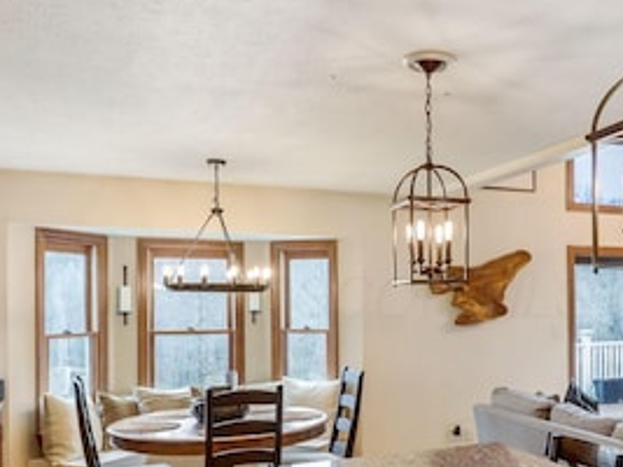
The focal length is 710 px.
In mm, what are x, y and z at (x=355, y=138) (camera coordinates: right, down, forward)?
(272, -523, 4053)

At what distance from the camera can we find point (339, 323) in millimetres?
5992

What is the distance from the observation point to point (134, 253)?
6088 millimetres

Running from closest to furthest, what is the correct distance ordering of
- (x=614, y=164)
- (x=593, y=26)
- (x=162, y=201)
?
(x=593, y=26), (x=162, y=201), (x=614, y=164)

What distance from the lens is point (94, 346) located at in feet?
19.2

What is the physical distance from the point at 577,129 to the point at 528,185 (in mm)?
2598

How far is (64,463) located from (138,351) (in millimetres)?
1145

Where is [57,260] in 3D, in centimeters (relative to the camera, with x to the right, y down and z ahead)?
(-185, 23, 573)

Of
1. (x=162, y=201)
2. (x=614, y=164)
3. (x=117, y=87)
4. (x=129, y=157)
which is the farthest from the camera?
(x=614, y=164)

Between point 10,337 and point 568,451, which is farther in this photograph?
point 10,337

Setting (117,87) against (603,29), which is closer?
(603,29)

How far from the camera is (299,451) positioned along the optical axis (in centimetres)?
493

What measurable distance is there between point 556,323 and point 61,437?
13.6ft

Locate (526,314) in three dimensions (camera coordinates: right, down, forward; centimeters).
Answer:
(197, 74, 620)

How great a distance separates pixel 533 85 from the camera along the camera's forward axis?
298 centimetres

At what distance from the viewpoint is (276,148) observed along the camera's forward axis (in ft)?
14.2

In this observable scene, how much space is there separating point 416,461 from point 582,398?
7.91 ft

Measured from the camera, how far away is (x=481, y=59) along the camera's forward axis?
2.70 meters

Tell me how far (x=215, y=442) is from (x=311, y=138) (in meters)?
1.74

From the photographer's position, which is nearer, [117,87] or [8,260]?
[117,87]

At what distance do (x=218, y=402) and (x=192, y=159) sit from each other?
168 cm

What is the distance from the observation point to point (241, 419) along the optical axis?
157 inches

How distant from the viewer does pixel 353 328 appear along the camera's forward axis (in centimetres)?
587
